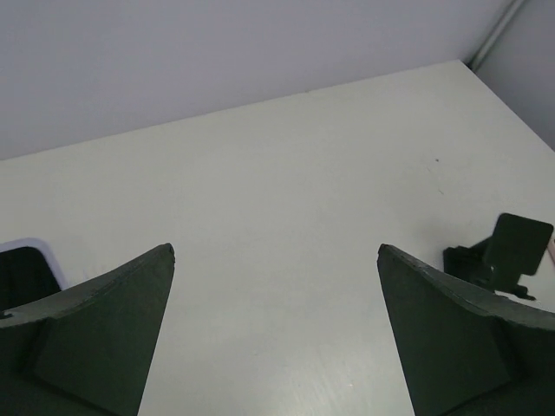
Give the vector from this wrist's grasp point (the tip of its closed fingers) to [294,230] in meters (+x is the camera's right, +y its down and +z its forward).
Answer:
(0.023, 0.007, 0.351)

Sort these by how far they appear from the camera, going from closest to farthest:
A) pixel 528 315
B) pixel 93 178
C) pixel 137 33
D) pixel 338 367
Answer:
pixel 528 315 < pixel 338 367 < pixel 137 33 < pixel 93 178

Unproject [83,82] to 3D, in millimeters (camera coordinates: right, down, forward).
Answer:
(-270, -180, 464)

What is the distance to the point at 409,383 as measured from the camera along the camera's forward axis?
11.5cm

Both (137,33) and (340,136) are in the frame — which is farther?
(340,136)

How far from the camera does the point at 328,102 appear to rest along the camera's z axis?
2.135 ft

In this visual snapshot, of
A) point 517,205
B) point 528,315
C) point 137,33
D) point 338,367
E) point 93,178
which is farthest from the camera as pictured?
point 517,205

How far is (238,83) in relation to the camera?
1.896 feet

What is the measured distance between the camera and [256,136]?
23.06 inches

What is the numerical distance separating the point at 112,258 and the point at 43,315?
0.409m

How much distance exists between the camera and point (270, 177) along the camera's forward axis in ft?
1.784

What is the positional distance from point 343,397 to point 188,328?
0.661 ft

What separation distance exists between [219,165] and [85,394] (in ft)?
1.574

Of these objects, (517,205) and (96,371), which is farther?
(517,205)

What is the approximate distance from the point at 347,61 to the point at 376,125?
13.5 centimetres

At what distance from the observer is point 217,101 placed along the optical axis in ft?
1.946

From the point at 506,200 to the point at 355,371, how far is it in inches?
15.90

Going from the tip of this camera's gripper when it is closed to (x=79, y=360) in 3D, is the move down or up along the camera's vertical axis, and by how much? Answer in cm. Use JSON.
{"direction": "down", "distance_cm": 1.8}

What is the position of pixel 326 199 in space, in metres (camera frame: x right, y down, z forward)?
(0.074, -0.022, 0.535)

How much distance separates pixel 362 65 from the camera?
2.195 feet

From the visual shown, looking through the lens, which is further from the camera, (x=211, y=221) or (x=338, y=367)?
(x=211, y=221)

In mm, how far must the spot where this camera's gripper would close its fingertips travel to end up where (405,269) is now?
55

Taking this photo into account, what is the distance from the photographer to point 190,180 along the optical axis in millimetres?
523

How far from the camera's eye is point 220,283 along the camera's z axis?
0.445m

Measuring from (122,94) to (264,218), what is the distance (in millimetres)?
281

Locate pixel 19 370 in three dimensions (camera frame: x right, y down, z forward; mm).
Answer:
(-48, 29, 62)

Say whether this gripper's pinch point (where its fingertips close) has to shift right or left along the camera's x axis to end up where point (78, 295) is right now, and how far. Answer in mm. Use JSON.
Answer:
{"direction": "left", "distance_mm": 51}
